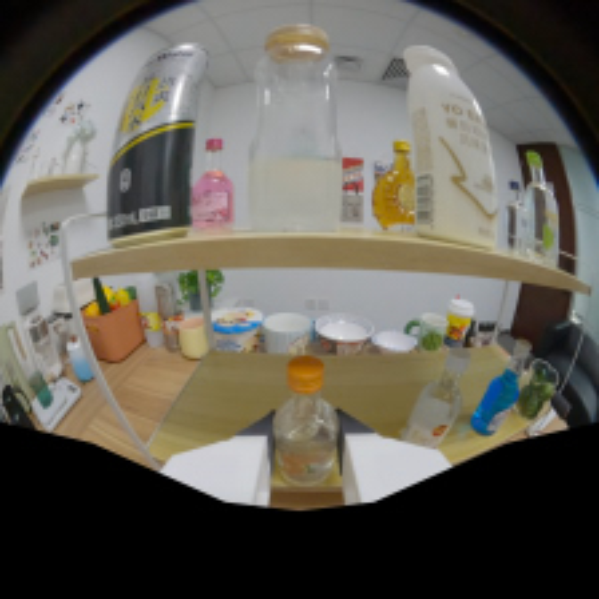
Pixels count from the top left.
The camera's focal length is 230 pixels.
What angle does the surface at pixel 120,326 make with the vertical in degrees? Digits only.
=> 7
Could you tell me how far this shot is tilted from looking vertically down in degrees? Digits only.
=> 72
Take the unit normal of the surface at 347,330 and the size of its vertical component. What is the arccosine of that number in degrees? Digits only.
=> 21
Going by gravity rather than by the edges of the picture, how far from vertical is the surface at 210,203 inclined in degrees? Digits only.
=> 0
